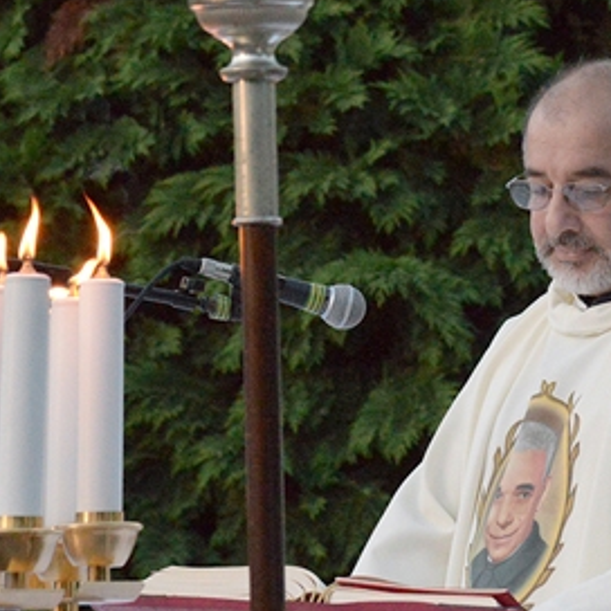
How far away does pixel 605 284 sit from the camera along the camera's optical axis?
26.2ft

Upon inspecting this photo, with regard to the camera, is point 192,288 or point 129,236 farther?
point 129,236

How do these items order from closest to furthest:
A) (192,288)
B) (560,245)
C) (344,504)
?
(192,288) < (560,245) < (344,504)

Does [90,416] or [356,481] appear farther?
[356,481]

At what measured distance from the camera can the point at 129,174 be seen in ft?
39.6

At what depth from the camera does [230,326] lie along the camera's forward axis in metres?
11.6

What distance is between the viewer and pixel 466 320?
1135 cm

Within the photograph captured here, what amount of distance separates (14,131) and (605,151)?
187 inches

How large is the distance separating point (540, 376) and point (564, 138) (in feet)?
2.39

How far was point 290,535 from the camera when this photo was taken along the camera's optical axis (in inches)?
441

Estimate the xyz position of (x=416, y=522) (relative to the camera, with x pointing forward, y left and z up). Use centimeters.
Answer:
(829, -20, -38)

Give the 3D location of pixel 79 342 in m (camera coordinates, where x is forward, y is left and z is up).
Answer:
(4.44, 0.21, -0.03)

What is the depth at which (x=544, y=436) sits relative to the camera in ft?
26.2

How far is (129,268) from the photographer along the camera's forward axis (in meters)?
11.6

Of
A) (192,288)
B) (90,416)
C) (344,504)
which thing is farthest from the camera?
(344,504)

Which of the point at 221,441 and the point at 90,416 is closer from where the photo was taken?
the point at 90,416

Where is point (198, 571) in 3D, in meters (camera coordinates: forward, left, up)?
(5.79, 0.13, -0.33)

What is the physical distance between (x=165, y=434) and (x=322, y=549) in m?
0.66

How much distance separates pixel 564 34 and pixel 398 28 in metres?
0.53

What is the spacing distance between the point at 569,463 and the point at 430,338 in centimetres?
333

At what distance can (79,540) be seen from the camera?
439 cm

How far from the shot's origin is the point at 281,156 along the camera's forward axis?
1168cm

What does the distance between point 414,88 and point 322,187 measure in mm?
379
